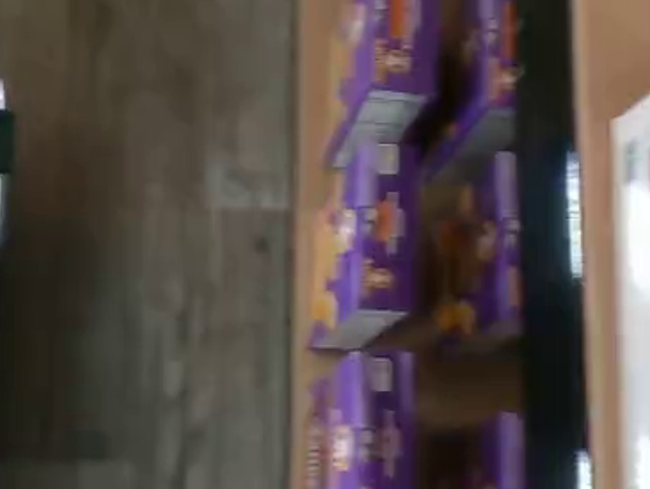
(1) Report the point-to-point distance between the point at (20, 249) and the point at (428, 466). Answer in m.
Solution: About 0.439 meters.
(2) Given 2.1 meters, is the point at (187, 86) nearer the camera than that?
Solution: Yes.
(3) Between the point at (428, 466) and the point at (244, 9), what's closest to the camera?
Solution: The point at (428, 466).
